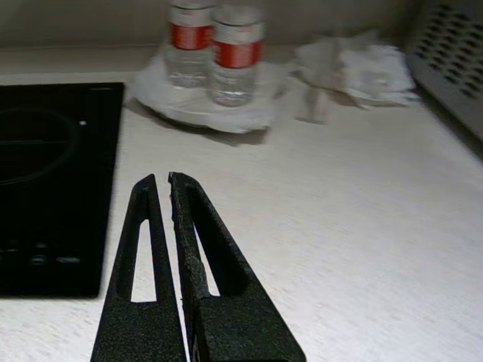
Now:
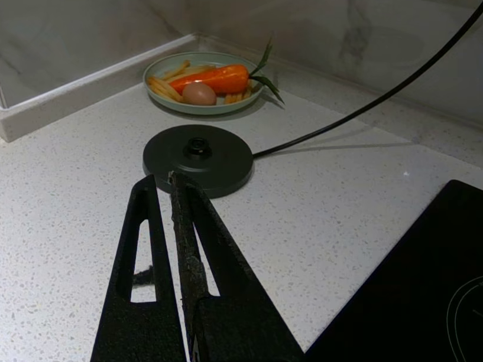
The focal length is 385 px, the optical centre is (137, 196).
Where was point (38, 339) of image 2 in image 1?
out of view
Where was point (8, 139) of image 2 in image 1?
out of view
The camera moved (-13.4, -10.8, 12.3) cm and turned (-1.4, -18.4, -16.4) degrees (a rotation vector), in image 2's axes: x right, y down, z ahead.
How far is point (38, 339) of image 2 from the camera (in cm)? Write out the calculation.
Match in image 1: out of view, so can't triangulate
Depth by eye ~ 33.5 cm
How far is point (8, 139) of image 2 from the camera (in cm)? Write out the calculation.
Match in image 1: out of view, so can't triangulate
Depth by eye ~ 54.9 cm
